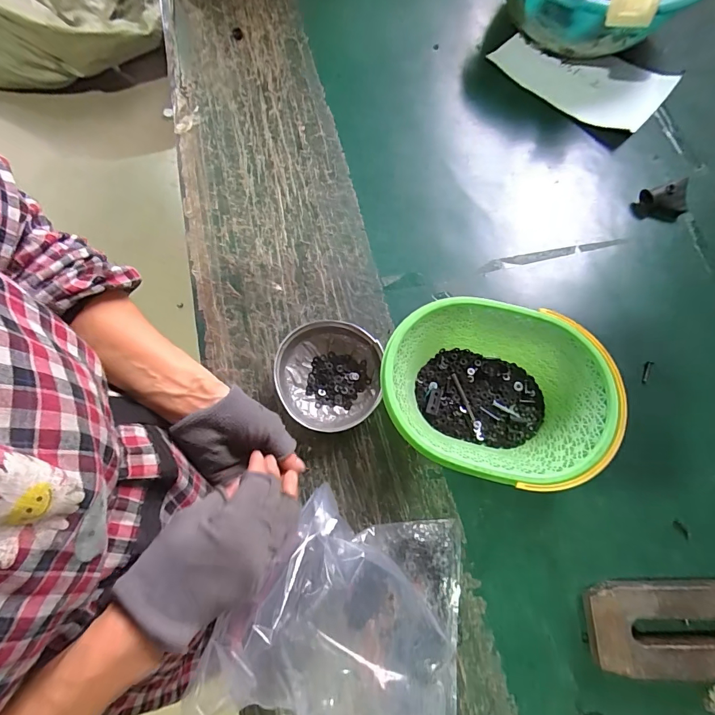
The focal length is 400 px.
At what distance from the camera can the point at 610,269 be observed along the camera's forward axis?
600 mm

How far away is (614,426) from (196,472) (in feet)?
1.449

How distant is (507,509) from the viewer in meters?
0.493

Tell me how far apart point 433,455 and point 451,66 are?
0.709m

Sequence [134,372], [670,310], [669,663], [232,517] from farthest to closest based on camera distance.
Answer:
[670,310]
[669,663]
[134,372]
[232,517]

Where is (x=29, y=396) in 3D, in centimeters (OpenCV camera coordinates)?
(-15.0, 1.8, 18.0)

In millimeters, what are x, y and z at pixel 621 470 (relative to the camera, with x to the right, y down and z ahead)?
(337, 144, 506)

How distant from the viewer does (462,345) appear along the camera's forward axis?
1.765 feet

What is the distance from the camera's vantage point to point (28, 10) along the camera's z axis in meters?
1.456

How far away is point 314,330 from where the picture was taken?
0.525 meters

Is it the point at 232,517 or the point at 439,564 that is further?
the point at 439,564

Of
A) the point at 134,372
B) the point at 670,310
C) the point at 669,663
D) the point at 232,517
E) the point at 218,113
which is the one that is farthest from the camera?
the point at 218,113

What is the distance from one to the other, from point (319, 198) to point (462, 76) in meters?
0.368

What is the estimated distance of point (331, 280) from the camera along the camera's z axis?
23.10 inches

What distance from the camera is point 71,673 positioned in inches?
9.34

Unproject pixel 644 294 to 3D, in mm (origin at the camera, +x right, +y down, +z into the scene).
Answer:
(424, -93, 584)

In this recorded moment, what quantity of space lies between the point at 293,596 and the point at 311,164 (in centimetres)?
60.8

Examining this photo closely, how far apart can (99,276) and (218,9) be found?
75.4 centimetres

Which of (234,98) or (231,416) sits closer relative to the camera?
(231,416)

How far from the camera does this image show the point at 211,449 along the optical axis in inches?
14.19

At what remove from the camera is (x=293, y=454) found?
15.48 inches

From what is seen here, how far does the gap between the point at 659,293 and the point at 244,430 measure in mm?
614

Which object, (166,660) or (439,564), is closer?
(166,660)
